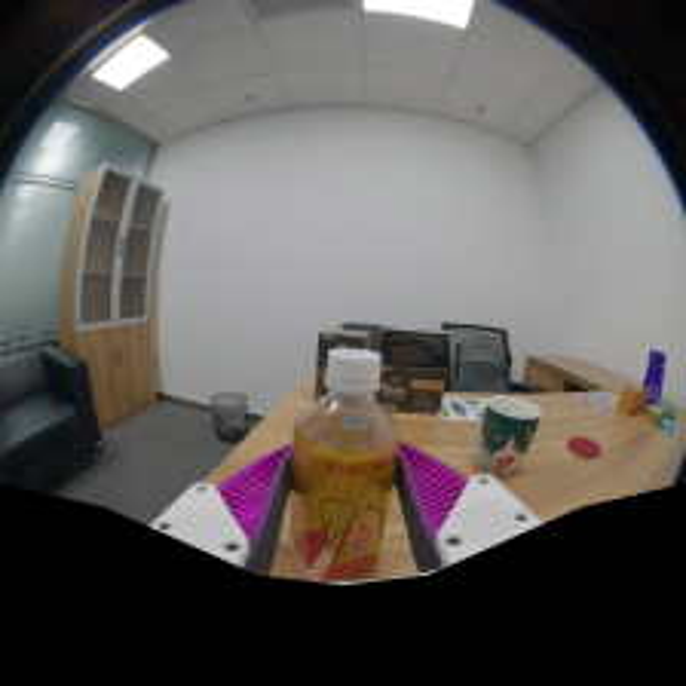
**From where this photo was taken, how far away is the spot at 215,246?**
Roughly 1.68 m from the viewpoint.

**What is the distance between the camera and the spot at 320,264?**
About 1.66 m from the camera.

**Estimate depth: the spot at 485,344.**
It's roughly 1.25 m from the lens.

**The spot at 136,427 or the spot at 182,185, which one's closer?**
The spot at 136,427, I think.

